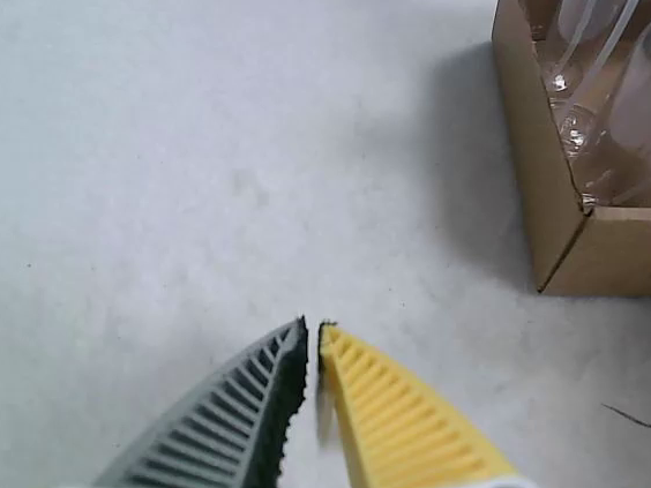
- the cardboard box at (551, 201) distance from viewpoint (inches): 6.9
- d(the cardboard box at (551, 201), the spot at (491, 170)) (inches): 2.1
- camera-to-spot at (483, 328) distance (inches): 7.4
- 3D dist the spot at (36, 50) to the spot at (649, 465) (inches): 13.5
